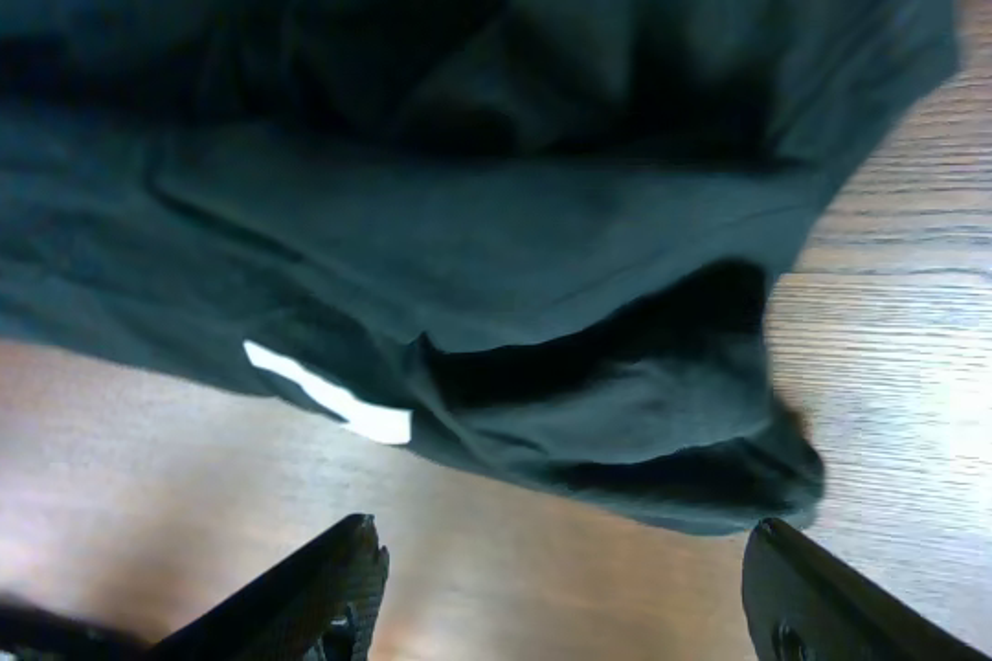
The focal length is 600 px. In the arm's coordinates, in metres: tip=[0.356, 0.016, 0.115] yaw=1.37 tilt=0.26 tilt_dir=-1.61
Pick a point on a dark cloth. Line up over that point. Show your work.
Dark cloth: pixel (480, 199)
Spot straight below the gripper: (639, 323)
Error right in the image ≈ -0.035 m
Error up in the image ≈ 0.039 m
Image right, in the arm's axes = (cos(yaw), sin(yaw)) = (cos(1.37), sin(1.37)) = (0.199, 0.980)
Image up, in the arm's axes = (-sin(yaw), cos(yaw)) = (-0.980, 0.199)
Move = error right × image right + error up × image up = -0.035 × (0.199, 0.980) + 0.039 × (-0.980, 0.199) = (-0.045, -0.027) m
Target = tip + move = (0.356, 0.016) + (-0.045, -0.027) = (0.311, -0.011) m
Length of the move = √((-0.045)² + (-0.027)²) = 0.052 m
Lined up before moving (within 0.02 m)? 0.052 ≥ 0.02, so no
